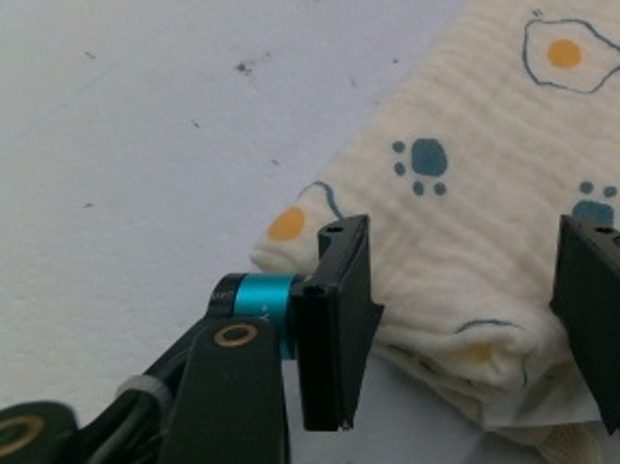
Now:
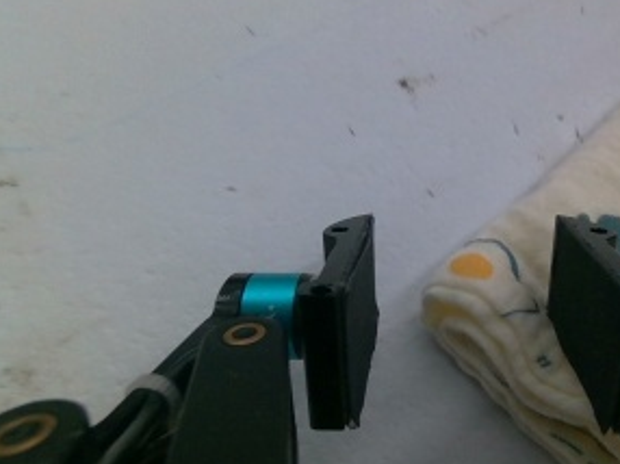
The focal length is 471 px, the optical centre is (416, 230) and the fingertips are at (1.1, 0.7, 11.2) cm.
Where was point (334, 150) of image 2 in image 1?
[181, 145]
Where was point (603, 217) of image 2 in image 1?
[418, 142]
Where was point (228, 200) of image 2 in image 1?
[87, 216]
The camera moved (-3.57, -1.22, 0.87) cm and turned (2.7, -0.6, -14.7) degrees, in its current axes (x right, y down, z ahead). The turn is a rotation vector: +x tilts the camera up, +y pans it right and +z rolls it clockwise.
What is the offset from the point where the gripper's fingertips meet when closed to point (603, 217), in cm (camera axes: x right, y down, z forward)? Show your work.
Same point in image 1: (418, 142)
Lens distortion: small
With the camera's turn undone = (418, 142) rotated by (-2.7, 0.6, 14.7) degrees = (442, 169)
Disparity in x = 442 - 603 = -161 px
Pixels from centre = 442 - 416 = 26 px
Depth = (focal length * move right - pixels from centre * move ahead) / disparity = (471 * (-3.57) - 26 * 0.87) / (-161) = (-1681.47 - 22.62) / (-161) = -1704.09 / (-161) = 10.6 cm
Right of the camera = (x - centre x) * depth / focal length = (603 - 416) * 10.6 / 471 = 4.2 cm
Down from the camera = (y - centre y) * depth / focal length = (217 - 230) * 10.6 / 471 = -0.3 cm
From the fingertips = (right, down, depth) - fingertips = (4.2, -0.3, 10.6) - (1.1, 0.7, 11.2) = (3.1, -1.0, -0.6) cm
Would the fingertips close on that exact spot? maybe
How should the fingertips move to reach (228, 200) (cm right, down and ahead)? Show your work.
Same point in image 1: (87, 216)
Lens distortion: small
With the camera's turn undone = (87, 216) rotated by (-2.7, 0.6, 14.7) degrees = (107, 157)
Disparity in x = 107 - 228 = -121 px
Pixels from centre = 107 - 416 = -309 px
Depth = (focal length * move right - pixels from centre * move ahead) / disparity = (471 * (-3.57) - (-309) * 0.87) / (-121) = (-1681.47 - (-268.83)) / (-121) = -1412.64 / (-121) = 11.7 cm
Right of the camera = (x - centre x) * depth / focal length = (228 - 416) * 11.7 / 471 = -4.7 cm
Down from the camera = (y - centre y) * depth / focal length = (200 - 230) * 11.7 / 471 = -0.7 cm
From the fingertips = (right, down, depth) - fingertips = (-4.7, -0.7, 11.7) - (1.1, 0.7, 11.2) = (-5.8, -1.4, 0.5) cm
Would the fingertips close on that exact spot? no
